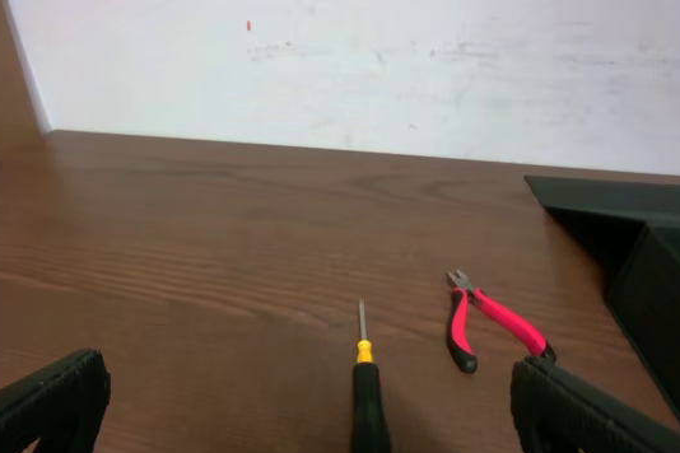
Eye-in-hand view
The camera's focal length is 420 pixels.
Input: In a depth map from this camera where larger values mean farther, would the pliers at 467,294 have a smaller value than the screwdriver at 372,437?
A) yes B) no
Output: B) no
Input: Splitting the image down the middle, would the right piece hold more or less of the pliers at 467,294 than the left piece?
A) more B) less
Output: A) more
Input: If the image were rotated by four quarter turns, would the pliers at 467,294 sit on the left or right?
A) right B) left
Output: A) right
